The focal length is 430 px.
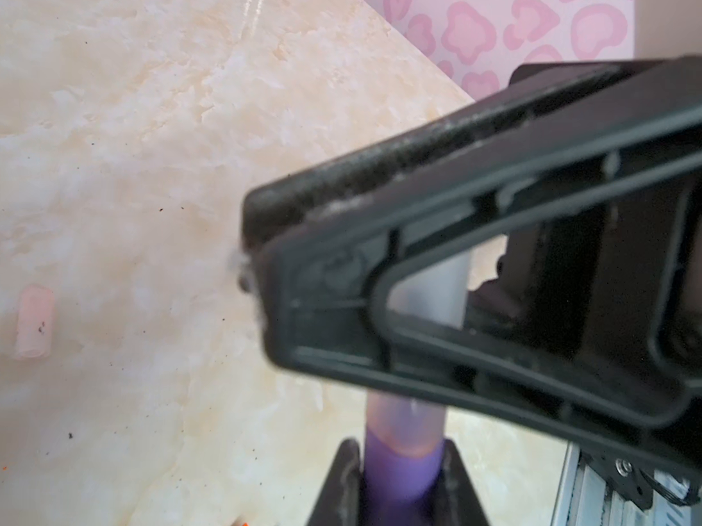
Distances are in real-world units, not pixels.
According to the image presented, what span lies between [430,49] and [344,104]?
0.943 feet

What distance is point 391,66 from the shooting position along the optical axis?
57.3 cm

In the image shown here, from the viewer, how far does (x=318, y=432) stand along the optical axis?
0.303 metres

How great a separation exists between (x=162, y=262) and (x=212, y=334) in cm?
6.1

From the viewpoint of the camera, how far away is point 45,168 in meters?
0.320

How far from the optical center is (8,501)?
0.770ft

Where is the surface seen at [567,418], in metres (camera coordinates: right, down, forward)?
(0.037, 0.024, 0.072)

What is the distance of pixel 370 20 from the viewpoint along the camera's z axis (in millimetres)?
613

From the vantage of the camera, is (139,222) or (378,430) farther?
(139,222)

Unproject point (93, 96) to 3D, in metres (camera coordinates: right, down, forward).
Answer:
(-0.209, -0.129, 0.364)

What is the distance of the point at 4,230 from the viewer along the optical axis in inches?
11.46

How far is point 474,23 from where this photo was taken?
0.621 metres

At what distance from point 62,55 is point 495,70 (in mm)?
555

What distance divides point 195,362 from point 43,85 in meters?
0.244

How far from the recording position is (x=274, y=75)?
0.467 meters

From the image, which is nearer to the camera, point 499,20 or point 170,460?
point 170,460

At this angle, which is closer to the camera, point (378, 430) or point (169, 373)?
point (378, 430)

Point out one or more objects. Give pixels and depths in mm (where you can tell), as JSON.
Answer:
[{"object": "clear cap", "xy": [406, 418]}, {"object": "loose cap", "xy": [34, 322], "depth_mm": 273}]
